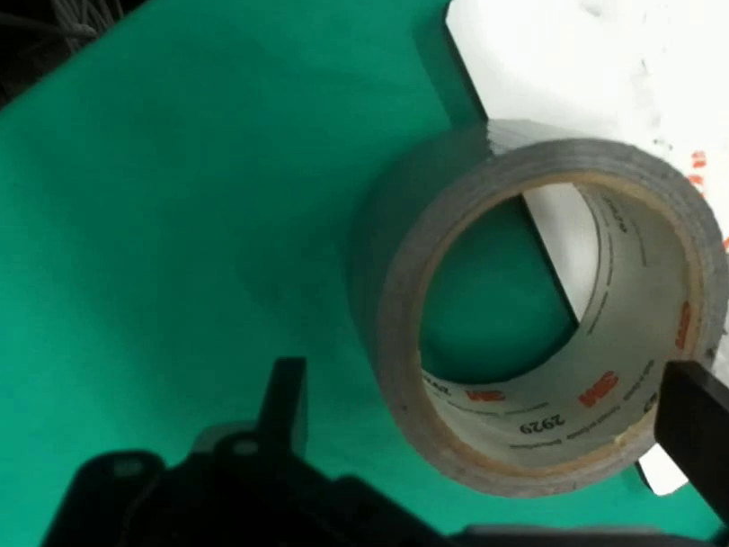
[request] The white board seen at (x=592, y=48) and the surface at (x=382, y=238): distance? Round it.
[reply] 4 inches
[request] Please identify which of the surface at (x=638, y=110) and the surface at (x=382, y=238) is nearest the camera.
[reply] The surface at (x=382, y=238)
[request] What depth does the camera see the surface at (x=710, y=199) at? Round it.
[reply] 9 inches
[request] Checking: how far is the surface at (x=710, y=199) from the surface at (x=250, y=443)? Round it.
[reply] 8 inches
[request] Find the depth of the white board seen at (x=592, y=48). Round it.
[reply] 8 inches
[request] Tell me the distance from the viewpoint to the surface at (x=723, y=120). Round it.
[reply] 9 inches
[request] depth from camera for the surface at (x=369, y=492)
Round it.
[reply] 4 inches
